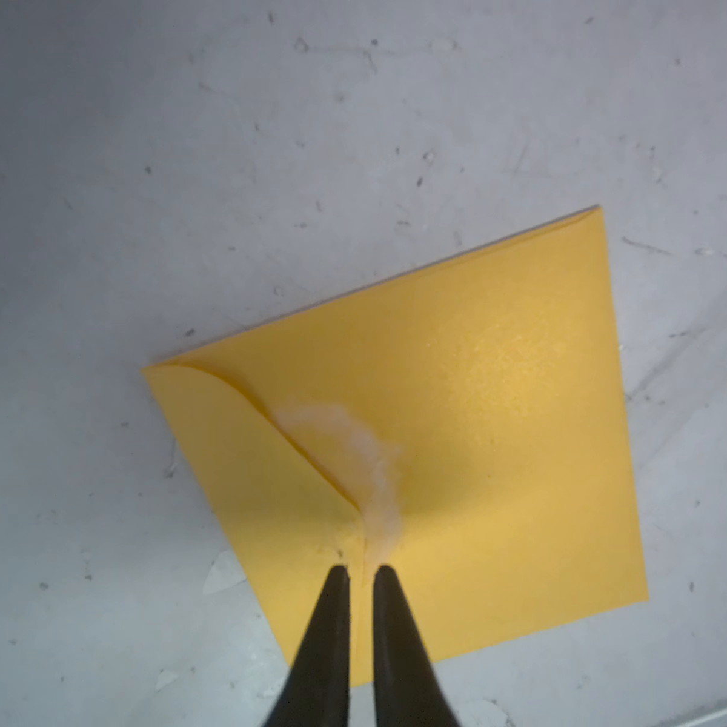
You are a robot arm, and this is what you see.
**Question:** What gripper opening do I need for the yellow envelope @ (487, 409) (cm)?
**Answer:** 11.0 centimeters.

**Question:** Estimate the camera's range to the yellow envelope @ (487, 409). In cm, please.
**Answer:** 10.3 centimeters.

